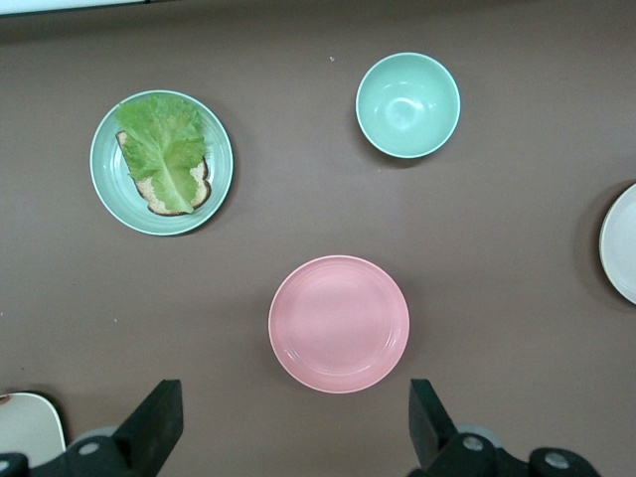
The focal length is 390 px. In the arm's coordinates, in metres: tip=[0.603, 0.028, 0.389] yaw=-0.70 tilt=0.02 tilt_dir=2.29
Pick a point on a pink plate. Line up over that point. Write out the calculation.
Pink plate: pixel (338, 323)
Going straight down, the gripper lands at: (319, 263)
Error right in the picture ≈ 0.026 m
Error up in the picture ≈ -0.089 m
Picture right, in the arm's axes = (cos(yaw), sin(yaw)) = (cos(-0.70), sin(-0.70)) = (0.765, -0.644)
Picture up, in the arm's axes = (-sin(yaw), cos(yaw)) = (0.644, 0.765)
Move = error right × picture right + error up × picture up = 0.026 × (0.765, -0.644) + (-0.089) × (0.644, 0.765) = (-0.037, -0.085) m
Goal = tip + move = (0.603, 0.028) + (-0.037, -0.085) = (0.566, -0.057) m
Distance to move = √((-0.037)² + (-0.085)²) = 0.093 m
Lined up already (within 0.02 m)? 0.093 ≥ 0.02, so no
